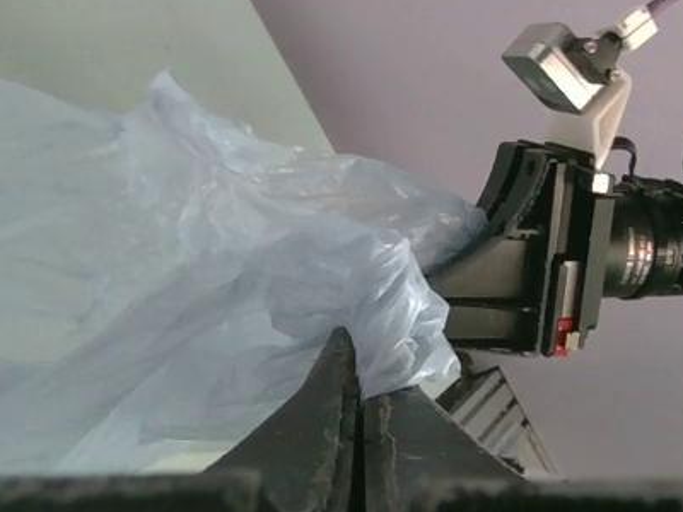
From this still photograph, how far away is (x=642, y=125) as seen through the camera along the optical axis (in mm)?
764

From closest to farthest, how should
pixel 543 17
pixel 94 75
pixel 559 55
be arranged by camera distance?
pixel 559 55, pixel 94 75, pixel 543 17

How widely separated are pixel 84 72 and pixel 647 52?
0.56 metres

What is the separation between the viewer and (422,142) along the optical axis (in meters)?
0.92

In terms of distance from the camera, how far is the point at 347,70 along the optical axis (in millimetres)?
946

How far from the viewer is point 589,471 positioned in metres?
0.90

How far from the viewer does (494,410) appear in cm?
89.8

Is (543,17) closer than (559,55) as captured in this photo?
No

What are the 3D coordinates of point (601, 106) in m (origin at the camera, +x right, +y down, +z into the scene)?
(0.123, -0.071, 0.340)

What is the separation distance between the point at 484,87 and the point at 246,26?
0.29 meters

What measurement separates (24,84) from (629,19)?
0.50 meters

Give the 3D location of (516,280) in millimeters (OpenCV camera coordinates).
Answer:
(86, 12, 356)

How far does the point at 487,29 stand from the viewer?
0.83m

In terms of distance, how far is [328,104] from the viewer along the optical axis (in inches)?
38.44

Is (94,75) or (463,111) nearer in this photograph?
(94,75)

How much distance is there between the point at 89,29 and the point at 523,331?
1.777 ft

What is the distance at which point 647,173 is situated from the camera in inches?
30.46

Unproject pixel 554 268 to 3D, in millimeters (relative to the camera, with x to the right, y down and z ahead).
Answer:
(101, 6, 345)

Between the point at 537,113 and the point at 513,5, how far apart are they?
0.398 ft

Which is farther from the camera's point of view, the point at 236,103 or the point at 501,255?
the point at 236,103

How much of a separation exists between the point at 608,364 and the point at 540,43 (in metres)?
0.61

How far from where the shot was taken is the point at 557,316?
347 millimetres

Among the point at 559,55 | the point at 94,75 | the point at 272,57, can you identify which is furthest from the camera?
the point at 272,57
